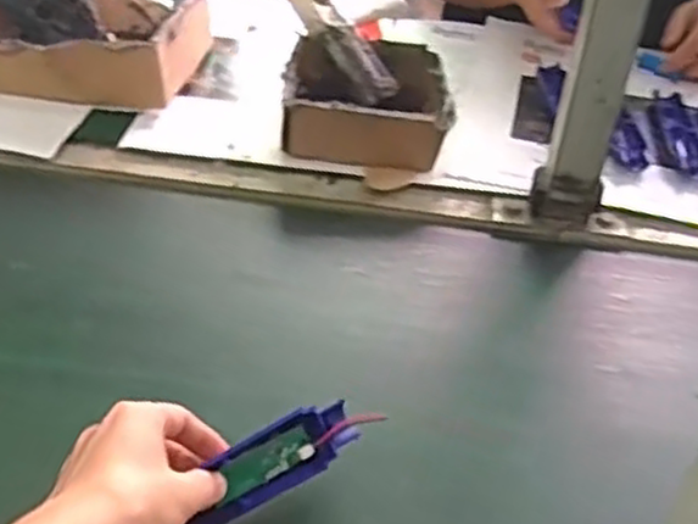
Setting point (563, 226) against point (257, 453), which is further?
point (563, 226)

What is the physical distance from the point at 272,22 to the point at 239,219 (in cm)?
36.9

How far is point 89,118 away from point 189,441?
44.9 centimetres

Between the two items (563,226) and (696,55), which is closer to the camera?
(563,226)

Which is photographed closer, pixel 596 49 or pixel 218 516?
pixel 218 516

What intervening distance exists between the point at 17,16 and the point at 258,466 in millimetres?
588

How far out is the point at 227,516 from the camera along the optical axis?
1.685 feet

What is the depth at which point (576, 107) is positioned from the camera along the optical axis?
711 mm

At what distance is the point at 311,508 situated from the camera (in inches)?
20.91

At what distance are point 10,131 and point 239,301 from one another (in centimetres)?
30.2

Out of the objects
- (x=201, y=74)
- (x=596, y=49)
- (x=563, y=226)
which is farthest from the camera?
(x=201, y=74)

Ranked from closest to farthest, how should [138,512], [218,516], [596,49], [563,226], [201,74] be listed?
[138,512]
[218,516]
[596,49]
[563,226]
[201,74]

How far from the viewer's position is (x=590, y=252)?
781 mm

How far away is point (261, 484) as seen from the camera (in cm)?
52.8

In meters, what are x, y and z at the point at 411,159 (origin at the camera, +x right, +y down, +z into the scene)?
(0.057, -0.095, 0.812)

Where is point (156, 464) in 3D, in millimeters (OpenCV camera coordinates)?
(-98, 103, 458)

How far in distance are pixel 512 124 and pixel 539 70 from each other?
0.334ft

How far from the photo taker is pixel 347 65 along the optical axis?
860 mm

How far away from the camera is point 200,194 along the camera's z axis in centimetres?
78.5

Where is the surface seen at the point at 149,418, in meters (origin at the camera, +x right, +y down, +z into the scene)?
(-0.106, 0.083, 0.475)

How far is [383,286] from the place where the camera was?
0.738 m

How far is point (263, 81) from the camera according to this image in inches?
39.95

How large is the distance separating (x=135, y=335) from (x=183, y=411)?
15.7 cm
